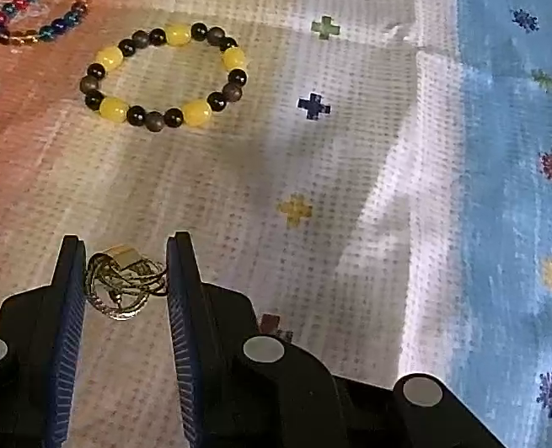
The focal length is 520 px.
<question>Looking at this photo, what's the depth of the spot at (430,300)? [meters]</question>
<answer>About 0.215 meters</answer>
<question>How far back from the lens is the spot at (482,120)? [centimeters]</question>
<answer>About 26.3 centimeters</answer>
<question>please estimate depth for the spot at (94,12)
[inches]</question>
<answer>About 10.8 inches</answer>
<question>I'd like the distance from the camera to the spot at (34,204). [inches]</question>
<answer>About 8.4 inches</answer>
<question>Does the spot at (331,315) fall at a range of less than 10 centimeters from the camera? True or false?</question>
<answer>False</answer>
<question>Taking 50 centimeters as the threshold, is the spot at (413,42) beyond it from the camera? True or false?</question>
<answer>False</answer>
